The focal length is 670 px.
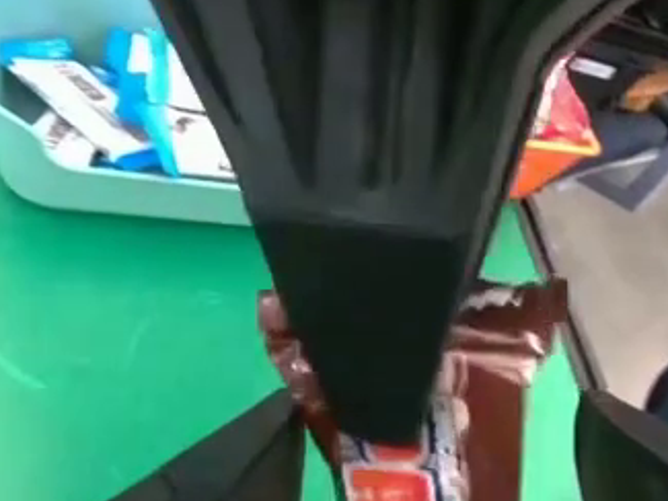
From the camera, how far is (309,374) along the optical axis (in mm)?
93

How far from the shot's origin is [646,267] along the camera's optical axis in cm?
174.4

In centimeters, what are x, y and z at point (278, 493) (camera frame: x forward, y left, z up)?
(8.6, 0.7, -3.2)

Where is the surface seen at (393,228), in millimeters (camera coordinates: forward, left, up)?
(73, -7, 2)

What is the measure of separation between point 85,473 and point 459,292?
200mm

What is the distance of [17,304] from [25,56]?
0.117 metres

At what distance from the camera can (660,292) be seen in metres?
1.704

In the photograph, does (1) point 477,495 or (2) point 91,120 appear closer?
(1) point 477,495

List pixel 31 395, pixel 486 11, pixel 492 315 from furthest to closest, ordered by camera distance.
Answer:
pixel 31 395 > pixel 492 315 > pixel 486 11

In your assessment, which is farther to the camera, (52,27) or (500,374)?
(52,27)

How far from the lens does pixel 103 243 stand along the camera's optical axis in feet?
0.952

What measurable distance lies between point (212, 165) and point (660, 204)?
1946 mm

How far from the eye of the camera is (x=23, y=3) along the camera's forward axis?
0.301 metres

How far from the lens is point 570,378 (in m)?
0.339

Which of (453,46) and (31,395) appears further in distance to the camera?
(31,395)

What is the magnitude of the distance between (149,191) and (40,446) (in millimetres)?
109

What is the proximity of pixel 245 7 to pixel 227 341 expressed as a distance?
225 millimetres

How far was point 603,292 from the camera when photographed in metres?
1.624

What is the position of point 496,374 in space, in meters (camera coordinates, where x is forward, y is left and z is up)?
(0.094, -0.023, -0.018)

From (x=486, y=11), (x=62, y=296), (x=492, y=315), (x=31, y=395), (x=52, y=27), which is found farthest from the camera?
(x=52, y=27)

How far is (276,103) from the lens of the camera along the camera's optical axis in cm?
7.2

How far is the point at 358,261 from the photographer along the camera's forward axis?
76 millimetres

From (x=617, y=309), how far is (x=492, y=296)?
166.8 cm
